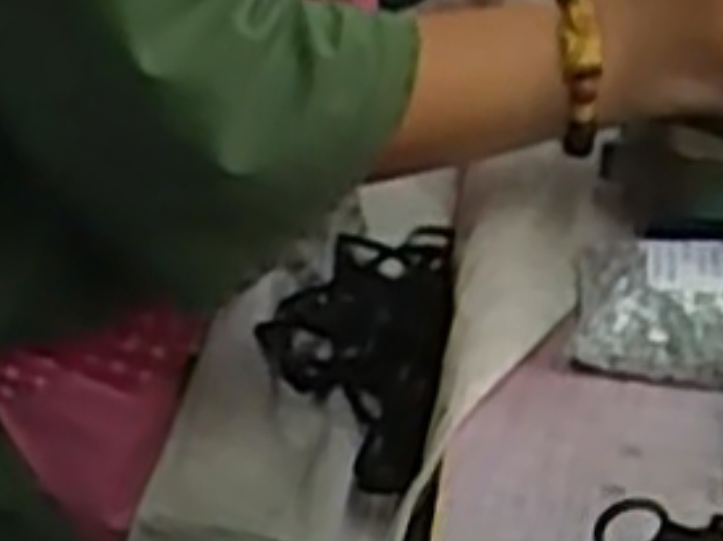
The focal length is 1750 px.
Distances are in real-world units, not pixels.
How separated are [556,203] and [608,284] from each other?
0.131m

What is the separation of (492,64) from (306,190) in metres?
0.097

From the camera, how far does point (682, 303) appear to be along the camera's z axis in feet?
2.223

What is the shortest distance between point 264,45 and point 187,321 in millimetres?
223

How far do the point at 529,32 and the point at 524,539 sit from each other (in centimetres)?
24.2

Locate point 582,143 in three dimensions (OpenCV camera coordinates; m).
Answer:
(0.095, -0.055, 0.764)

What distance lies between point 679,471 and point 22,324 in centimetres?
34.3

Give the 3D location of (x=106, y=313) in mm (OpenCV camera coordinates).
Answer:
(-118, 20, 806)

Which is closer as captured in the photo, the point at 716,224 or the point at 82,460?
the point at 716,224

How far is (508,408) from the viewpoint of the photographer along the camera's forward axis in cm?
66.6

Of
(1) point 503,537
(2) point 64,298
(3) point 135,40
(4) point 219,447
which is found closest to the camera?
(1) point 503,537

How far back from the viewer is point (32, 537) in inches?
35.62

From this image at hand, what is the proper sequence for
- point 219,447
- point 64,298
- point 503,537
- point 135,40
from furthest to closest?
1. point 219,447
2. point 64,298
3. point 135,40
4. point 503,537

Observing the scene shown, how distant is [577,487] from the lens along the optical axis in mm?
618

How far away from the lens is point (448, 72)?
760 millimetres

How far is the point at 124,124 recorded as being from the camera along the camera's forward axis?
0.725m

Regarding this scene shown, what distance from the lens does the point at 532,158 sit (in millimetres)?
820

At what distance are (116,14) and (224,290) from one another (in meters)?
0.148

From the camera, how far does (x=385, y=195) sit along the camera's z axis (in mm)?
1037

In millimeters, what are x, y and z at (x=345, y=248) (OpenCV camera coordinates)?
(-9, -13, 1028)

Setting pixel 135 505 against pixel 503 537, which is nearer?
pixel 503 537

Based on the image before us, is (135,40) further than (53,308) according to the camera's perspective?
No

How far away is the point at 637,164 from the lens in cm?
81.2
